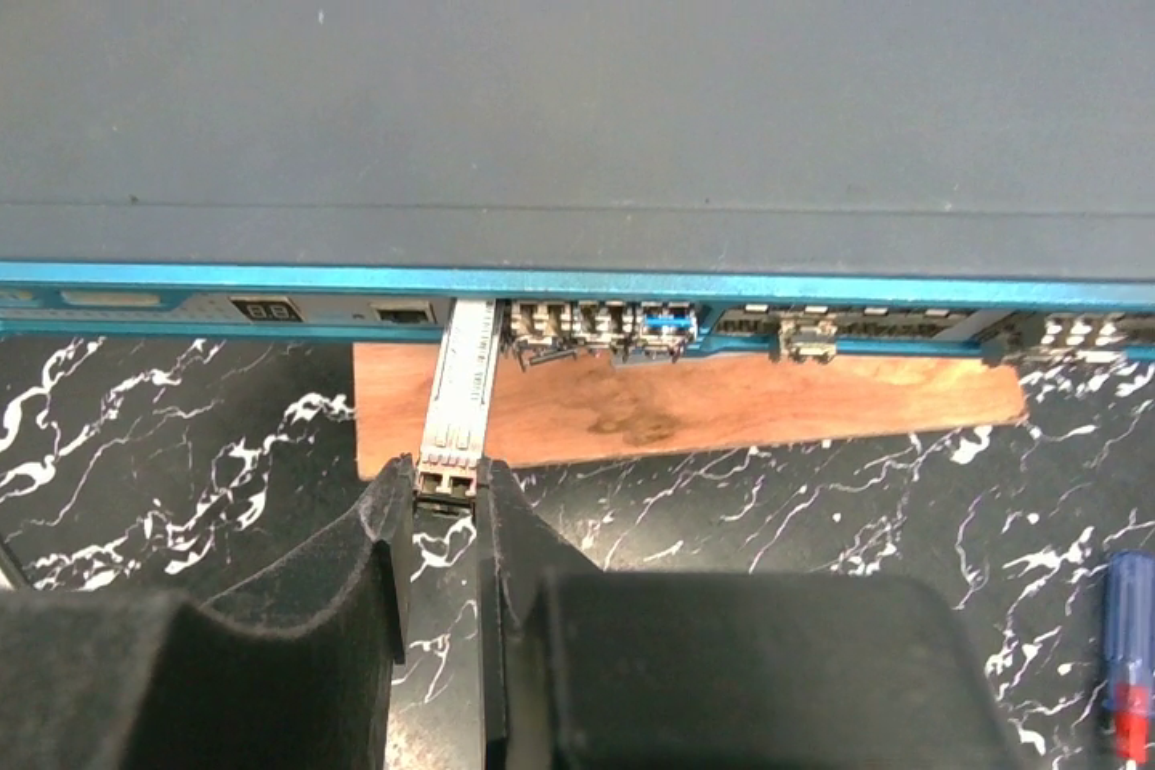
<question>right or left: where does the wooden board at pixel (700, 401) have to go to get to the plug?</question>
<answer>left</answer>
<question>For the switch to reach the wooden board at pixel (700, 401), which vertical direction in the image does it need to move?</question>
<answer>down</answer>
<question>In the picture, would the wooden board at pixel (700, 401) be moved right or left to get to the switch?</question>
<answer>left</answer>
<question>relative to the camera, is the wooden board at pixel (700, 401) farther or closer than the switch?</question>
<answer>farther</answer>
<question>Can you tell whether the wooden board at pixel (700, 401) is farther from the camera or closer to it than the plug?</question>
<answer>farther</answer>
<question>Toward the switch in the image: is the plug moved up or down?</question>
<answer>up</answer>
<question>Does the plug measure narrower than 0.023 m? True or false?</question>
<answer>true</answer>
